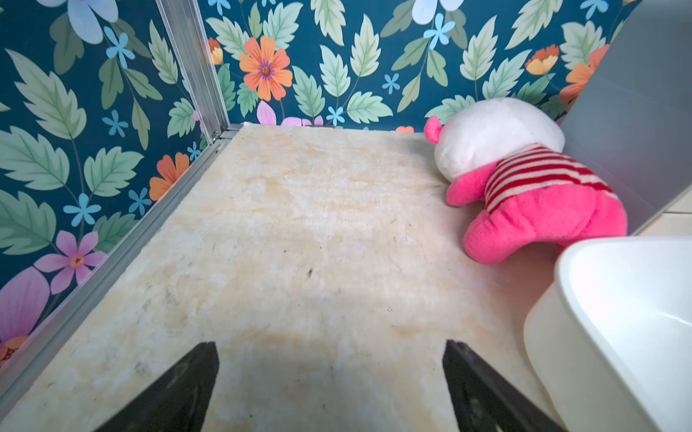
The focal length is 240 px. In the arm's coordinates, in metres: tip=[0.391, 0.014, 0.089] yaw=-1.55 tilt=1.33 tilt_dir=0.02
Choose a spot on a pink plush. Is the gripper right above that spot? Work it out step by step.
Pink plush: pixel (549, 201)
Spot straight below the gripper: (336, 408)
Offset right in the picture ~ 0.152 m
Offset up in the picture ~ 0.100 m
Picture right, in the arm's axes = (cos(yaw), sin(yaw)) = (cos(-1.55), sin(-1.55)) = (0.021, -1.000)
Picture up, in the arm's axes = (-sin(yaw), cos(yaw)) = (1.000, 0.021)
Move = offset right * picture right + offset up * picture up = 0.152 * (0.021, -1.000) + 0.100 * (1.000, 0.021) = (0.103, -0.150) m
Goal = tip + move = (0.391, 0.014) + (0.103, -0.150) = (0.494, -0.136) m
Length of the move = sqrt(0.103**2 + (-0.150)**2) = 0.182 m
Lined up (within 0.02 m)? 0.182 >= 0.02, so no
